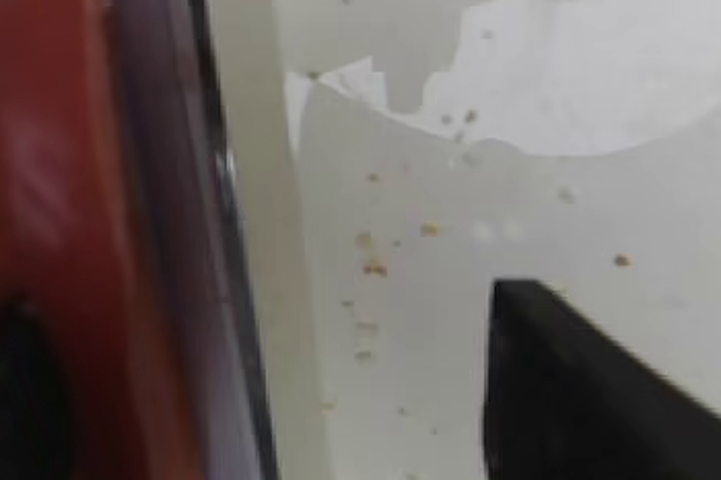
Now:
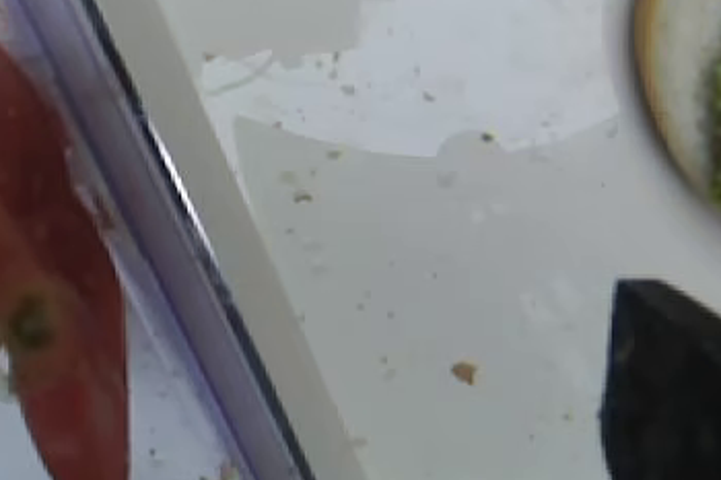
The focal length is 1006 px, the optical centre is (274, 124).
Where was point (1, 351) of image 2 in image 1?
out of view
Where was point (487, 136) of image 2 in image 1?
[619, 259]
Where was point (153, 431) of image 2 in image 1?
hidden
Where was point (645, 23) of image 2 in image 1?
out of view
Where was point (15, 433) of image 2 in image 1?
out of view
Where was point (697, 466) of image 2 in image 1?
on the gripper
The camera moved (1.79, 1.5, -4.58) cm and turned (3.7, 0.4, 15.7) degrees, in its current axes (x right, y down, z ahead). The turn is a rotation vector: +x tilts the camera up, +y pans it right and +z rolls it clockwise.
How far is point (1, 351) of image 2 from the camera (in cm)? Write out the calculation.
In image 1: out of view, so can't triangulate
Estimated depth: about 17.2 cm
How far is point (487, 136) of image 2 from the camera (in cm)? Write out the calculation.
In image 1: (619, 259)
Lens distortion: small
Without the rotation = (619, 259) rotated by (-3.7, -0.4, -15.7) degrees = (646, 226)
Disparity in x = 646 - 487 = 159 px
Pixels from centre = 646 - 274 = 372 px
Depth = (focal length * move right - pixels from centre * move ahead) / disparity = (1006 * 1.79 - 372 * (-4.58)) / 159 = (1800.74 - (-1703.76)) / 159 = 3504.5 / 159 = 22.0 cm
